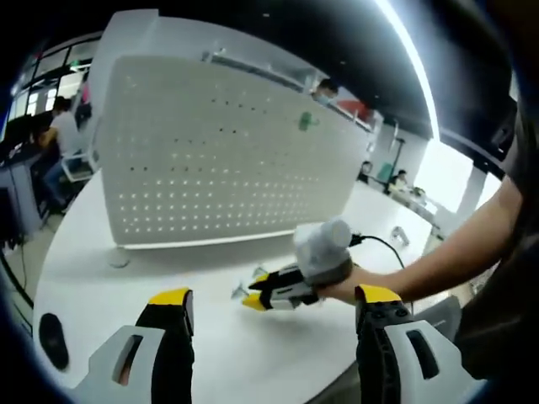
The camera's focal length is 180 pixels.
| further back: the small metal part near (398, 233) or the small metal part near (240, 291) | the small metal part near (398, 233) |
